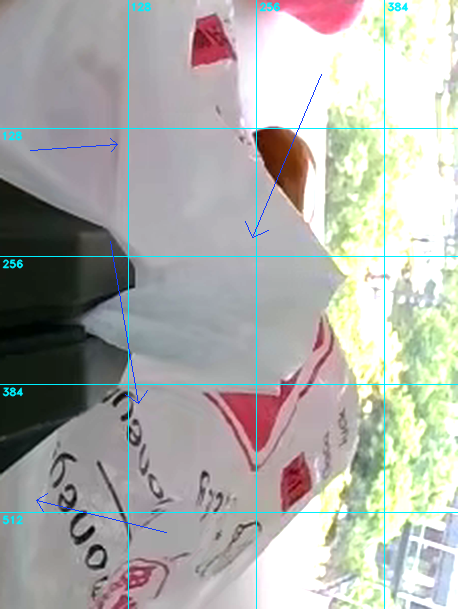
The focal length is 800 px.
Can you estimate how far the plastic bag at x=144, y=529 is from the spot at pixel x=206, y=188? 122 millimetres
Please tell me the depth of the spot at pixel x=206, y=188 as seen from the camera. 125 millimetres
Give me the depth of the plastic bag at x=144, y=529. 217 millimetres
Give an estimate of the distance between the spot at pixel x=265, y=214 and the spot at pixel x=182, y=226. 18 millimetres
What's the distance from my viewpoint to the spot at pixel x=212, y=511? 231 millimetres
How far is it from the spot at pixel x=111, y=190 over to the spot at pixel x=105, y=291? 36 millimetres
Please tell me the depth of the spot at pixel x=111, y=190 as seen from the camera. 117 millimetres
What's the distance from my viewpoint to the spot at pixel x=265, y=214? 129 millimetres
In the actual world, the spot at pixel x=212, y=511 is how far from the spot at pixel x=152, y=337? 147 millimetres
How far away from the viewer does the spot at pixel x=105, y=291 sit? 86 millimetres
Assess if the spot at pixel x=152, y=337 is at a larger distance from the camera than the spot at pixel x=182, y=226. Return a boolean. false
